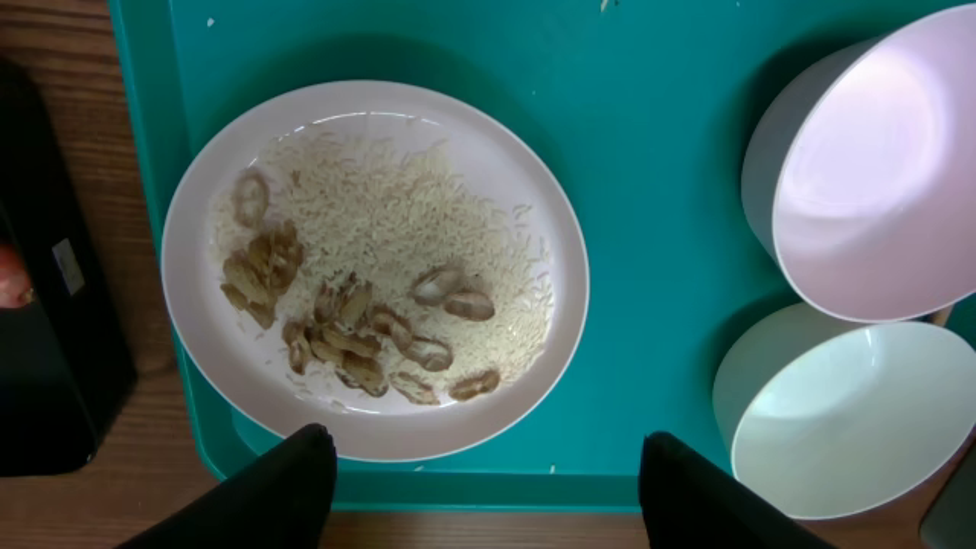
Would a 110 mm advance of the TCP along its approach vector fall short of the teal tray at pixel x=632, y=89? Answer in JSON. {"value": true}
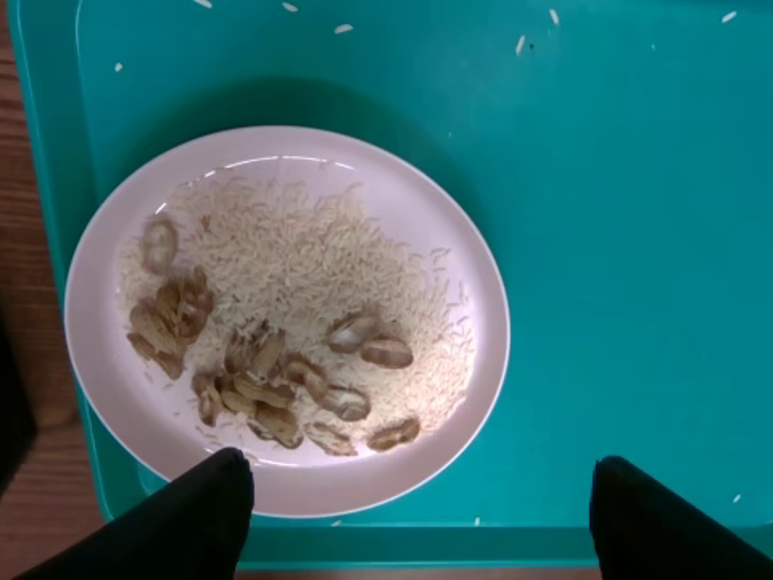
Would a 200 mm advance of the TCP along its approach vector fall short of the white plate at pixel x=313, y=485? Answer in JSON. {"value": false}
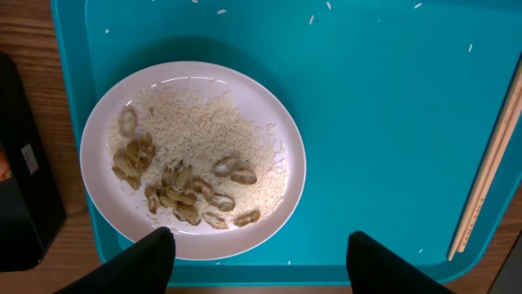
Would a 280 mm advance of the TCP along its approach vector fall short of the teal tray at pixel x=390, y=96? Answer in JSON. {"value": false}
